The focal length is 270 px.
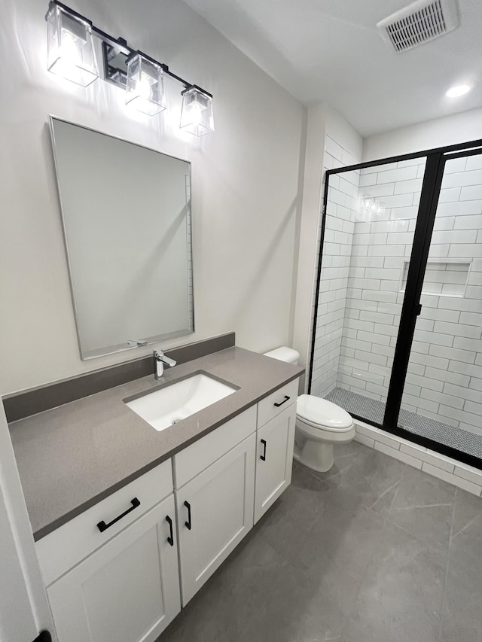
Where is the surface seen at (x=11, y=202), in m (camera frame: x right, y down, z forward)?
(-0.73, -0.38, 0.85)

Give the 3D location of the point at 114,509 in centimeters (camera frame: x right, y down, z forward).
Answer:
(-34, 51, 73)

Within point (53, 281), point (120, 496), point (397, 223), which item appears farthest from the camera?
point (397, 223)

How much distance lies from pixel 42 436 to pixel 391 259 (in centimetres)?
273

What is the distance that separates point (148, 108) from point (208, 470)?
145cm

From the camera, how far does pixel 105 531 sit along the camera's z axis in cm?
72

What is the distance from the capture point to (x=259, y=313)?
6.26 feet

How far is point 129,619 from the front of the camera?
85 cm

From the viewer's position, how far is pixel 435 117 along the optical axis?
6.84ft

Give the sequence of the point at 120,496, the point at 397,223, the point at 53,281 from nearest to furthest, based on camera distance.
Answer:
the point at 120,496, the point at 53,281, the point at 397,223

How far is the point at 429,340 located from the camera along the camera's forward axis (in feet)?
7.70

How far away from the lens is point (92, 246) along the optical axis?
1063mm

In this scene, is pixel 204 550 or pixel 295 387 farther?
pixel 295 387

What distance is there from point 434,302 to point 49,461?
2.71 metres

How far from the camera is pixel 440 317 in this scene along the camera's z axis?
2.27 metres

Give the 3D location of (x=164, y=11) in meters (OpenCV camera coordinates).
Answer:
(-0.31, -1.27, 1.10)

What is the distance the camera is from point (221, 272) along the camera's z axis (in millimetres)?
1573

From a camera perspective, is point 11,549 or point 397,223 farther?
point 397,223

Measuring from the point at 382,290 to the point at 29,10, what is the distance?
2.70 m

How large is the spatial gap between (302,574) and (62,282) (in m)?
1.64

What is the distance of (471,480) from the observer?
1717 millimetres

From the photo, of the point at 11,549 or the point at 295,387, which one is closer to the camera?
the point at 11,549

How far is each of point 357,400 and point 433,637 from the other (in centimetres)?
176
